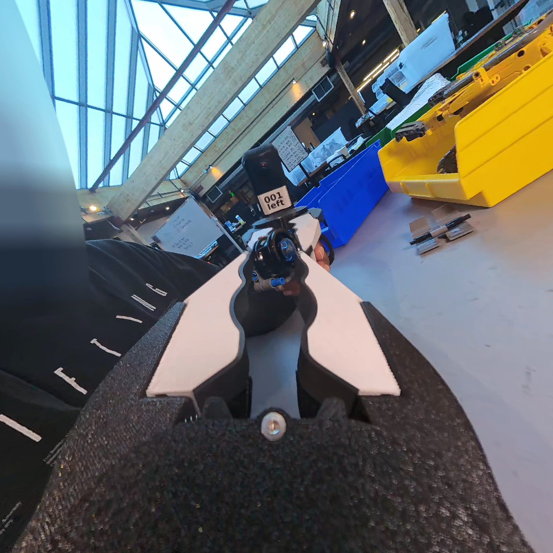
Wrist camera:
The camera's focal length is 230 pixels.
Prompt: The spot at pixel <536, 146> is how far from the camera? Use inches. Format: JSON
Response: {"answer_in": 9.0}

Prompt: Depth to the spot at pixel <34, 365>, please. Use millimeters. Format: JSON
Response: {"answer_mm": 199}

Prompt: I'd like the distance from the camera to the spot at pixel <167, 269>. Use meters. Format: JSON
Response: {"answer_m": 0.398}

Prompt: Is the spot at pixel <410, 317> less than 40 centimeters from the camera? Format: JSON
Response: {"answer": true}

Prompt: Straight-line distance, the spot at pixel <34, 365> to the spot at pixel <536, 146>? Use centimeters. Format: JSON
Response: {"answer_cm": 50.8}

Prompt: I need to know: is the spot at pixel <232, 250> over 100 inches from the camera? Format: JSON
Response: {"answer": true}

